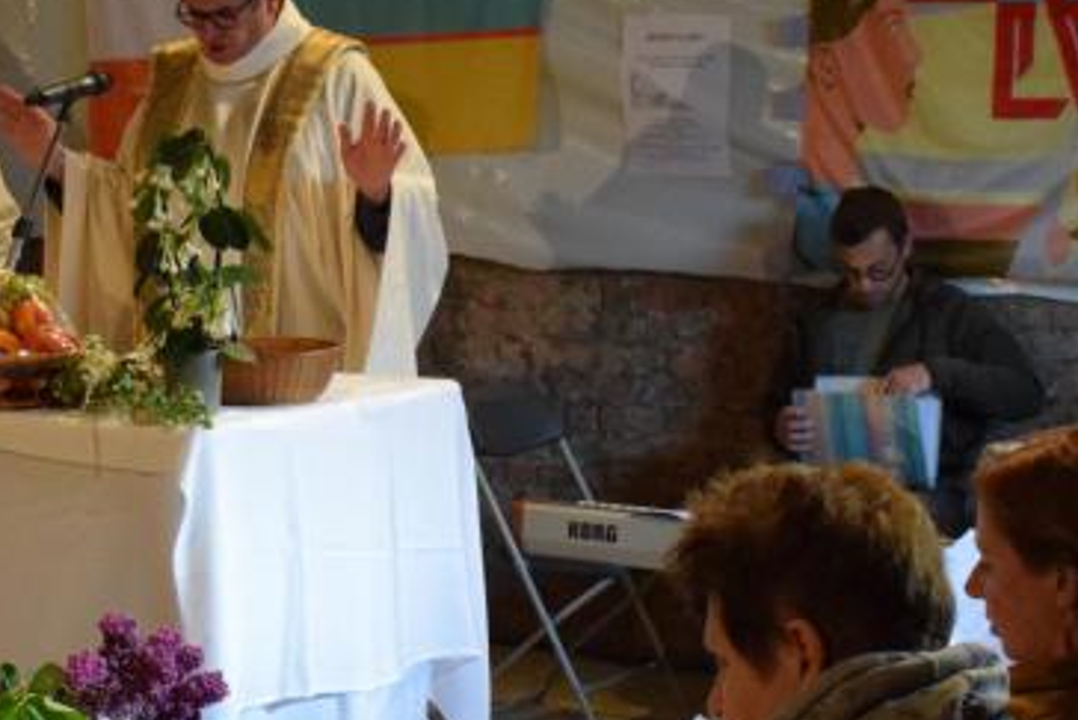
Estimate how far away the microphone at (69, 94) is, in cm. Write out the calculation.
Opposite edges: (28, 104), (110, 75)
True size parallel to the image plane ≈ 16.0 cm
Size in pixels = √((110 - 28)² + (104 - 75)²) = 87 px
Focal length ≈ 2480 px
Depth = focal length · true size / size in pixels = 2480 · 16.0 / 87 = 456.1 cm
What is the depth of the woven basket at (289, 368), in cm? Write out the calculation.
Opposite edges: (222, 372), (337, 372)
True size parallel to the image plane ≈ 19.1 cm
Size in pixels = 337 - 222 = 115 px
Depth = focal length · true size / size in pixels = 2480 · 19.1 / 115 = 411.9 cm
